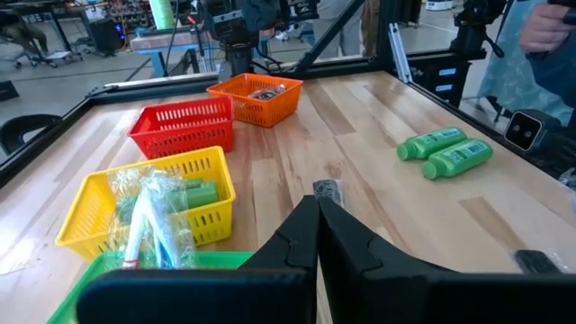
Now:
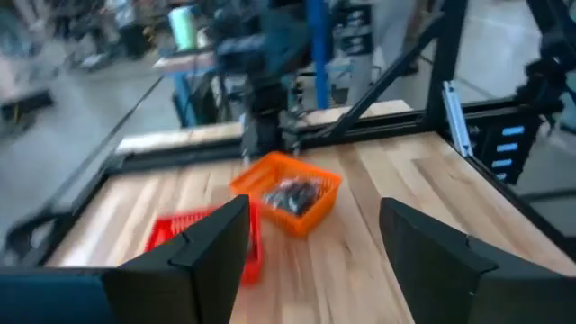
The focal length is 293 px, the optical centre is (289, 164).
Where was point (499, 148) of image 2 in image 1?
[438, 88]
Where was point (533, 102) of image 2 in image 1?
[463, 50]
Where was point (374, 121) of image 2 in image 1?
[332, 64]
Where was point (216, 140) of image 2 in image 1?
[194, 78]
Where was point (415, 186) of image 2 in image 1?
[363, 98]
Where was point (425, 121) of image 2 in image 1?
[375, 61]
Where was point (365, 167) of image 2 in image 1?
[324, 90]
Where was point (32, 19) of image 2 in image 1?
out of view
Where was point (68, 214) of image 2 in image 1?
[58, 123]
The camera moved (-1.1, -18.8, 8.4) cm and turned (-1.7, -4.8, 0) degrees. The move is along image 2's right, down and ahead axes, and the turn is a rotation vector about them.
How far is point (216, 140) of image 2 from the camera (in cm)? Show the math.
In image 1: (194, 78)
Lens distortion: small
Corrected for the turn = (194, 78) rotated by (1.7, 4.8, 0) degrees = (220, 71)
Parallax in y = 71 - 140 = -69 px
Pixels from centre = 71 - 164 = -93 px
Depth = (focal length * move down - pixels from centre * move ahead) / parallax = (293 * (-18.8) - (-93) * 8.4) / (-69) = (-5508.4 - (-781.2)) / (-69) = -4727.2 / (-69) = 68.5 cm
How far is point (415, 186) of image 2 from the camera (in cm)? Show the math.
In image 1: (363, 98)
Lens distortion: small
Corrected for the turn = (363, 98) rotated by (1.7, 4.8, 0) degrees = (390, 87)
Parallax in y = 87 - 186 = -99 px
Pixels from centre = 87 - 164 = -77 px
Depth = (focal length * move down - pixels from centre * move ahead) / parallax = (293 * (-18.8) - (-77) * 8.4) / (-99) = (-5508.4 - (-646.8)) / (-99) = -4861.6 / (-99) = 49.1 cm
